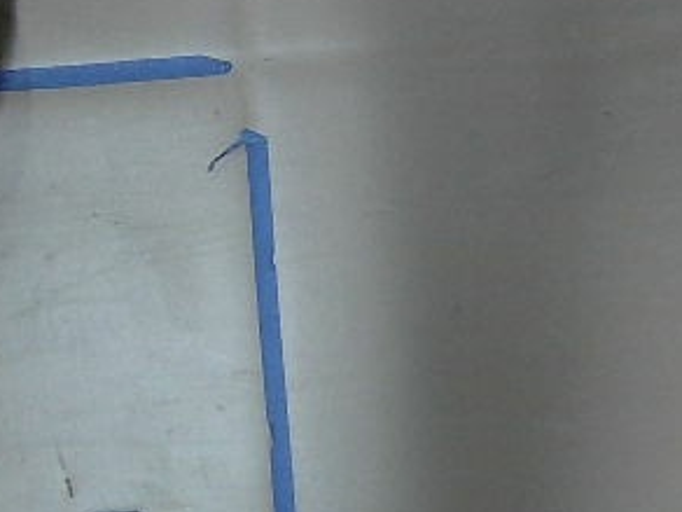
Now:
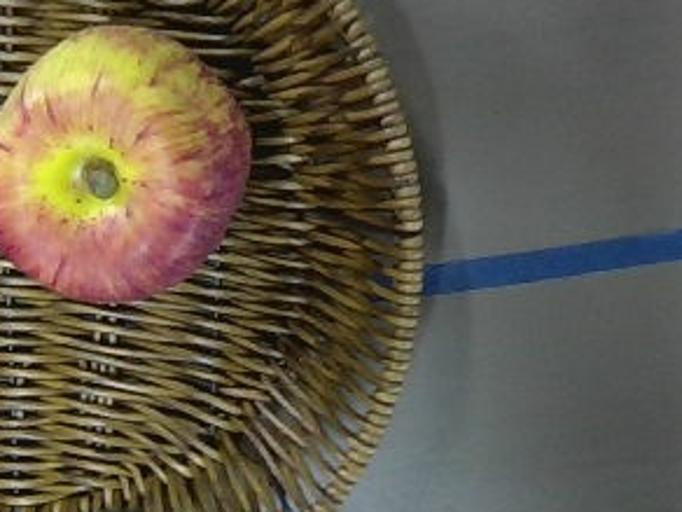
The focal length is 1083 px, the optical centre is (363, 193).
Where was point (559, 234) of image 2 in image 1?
[92, 54]
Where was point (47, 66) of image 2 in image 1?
out of view
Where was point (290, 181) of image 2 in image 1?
out of view
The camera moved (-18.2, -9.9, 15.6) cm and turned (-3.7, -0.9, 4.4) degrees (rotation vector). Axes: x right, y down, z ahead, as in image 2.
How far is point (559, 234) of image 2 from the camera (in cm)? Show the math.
In image 1: (92, 54)
Lens distortion: small
With the camera's turn undone = (92, 54) rotated by (3.7, 0.9, -4.4) degrees = (95, 4)
Disparity in x = 95 - 559 = -464 px
Pixels from centre = 95 - 363 = -268 px
Depth = (focal length * move right - pixels from centre * move ahead) / disparity = (1083 * (-18.2) - (-268) * 15.6) / (-464) = (-19710.6 - (-4180.8)) / (-464) = -15529.8 / (-464) = 33.5 cm
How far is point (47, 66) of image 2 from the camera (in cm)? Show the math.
In image 1: out of view, so can't triangulate
Estimated depth ~ 26.5 cm
